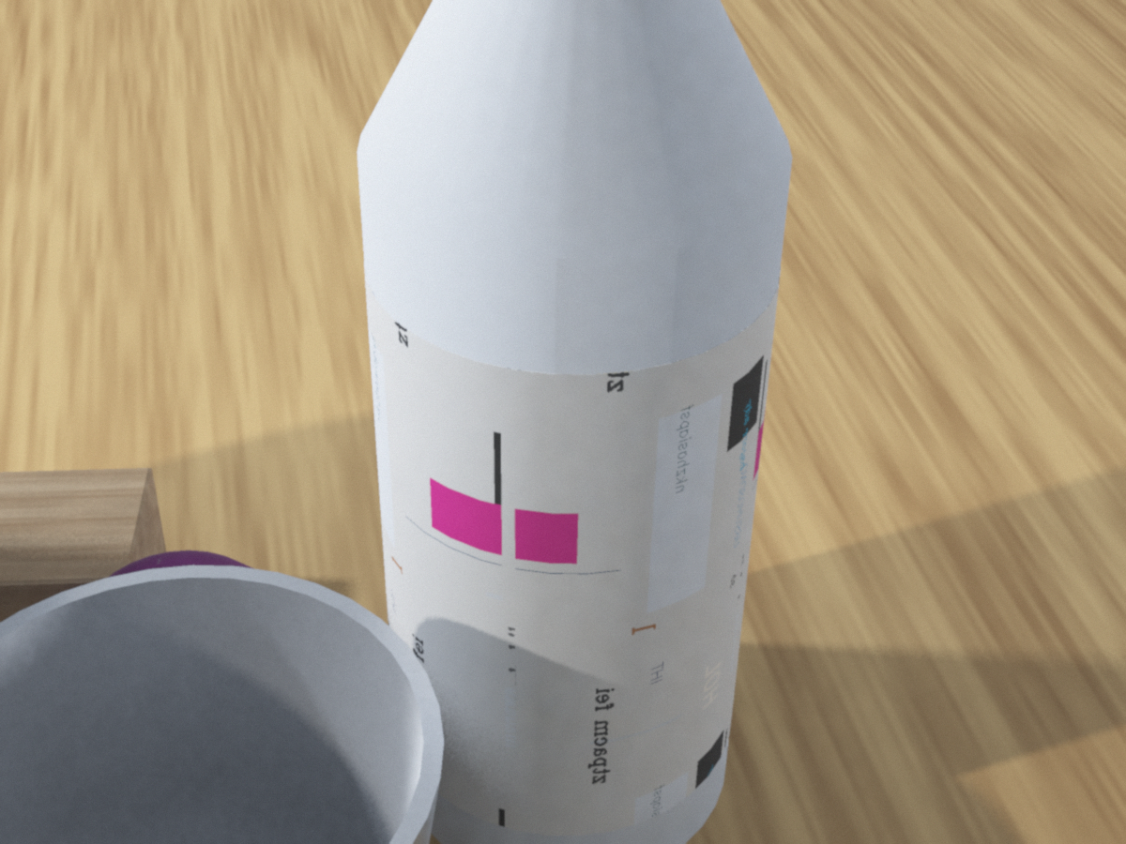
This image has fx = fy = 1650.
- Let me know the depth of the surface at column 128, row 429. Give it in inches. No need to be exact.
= 17
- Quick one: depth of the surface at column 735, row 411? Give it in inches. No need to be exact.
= 11
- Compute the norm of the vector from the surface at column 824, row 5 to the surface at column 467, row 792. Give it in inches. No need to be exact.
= 18
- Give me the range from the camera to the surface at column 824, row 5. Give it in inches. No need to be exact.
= 27
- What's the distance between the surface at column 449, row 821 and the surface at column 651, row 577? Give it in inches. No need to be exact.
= 3
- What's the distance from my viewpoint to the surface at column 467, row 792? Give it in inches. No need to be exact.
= 12
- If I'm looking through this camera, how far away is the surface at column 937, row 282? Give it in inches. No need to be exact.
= 20
